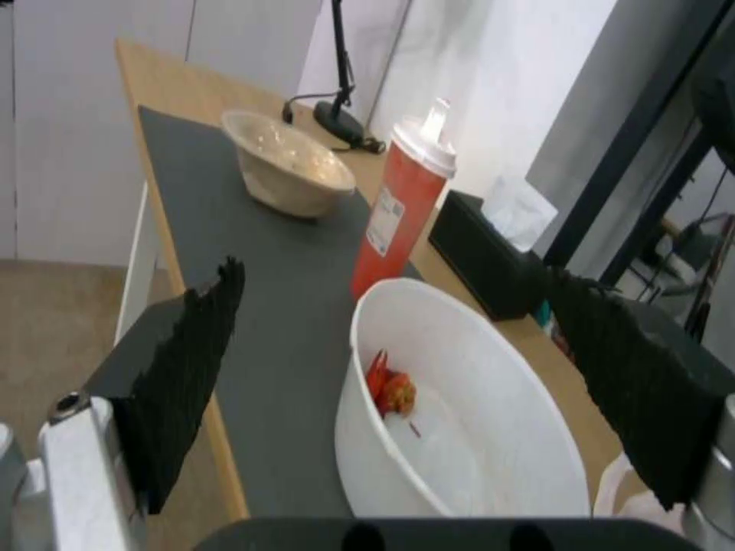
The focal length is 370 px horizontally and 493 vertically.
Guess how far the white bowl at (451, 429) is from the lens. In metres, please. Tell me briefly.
0.416 m or so.
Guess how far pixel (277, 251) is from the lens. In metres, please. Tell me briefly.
0.508 m or so.
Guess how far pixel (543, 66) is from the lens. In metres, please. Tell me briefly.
0.778 m or so.
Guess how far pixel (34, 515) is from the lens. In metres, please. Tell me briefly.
0.060 m or so.
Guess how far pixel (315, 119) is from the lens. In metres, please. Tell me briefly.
0.978 m or so.
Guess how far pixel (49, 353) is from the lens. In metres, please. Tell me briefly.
1.018 m or so.
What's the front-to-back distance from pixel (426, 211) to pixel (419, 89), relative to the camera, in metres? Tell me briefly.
Approximately 0.578 m.
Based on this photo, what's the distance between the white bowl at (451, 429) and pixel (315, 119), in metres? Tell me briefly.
About 0.749 m.
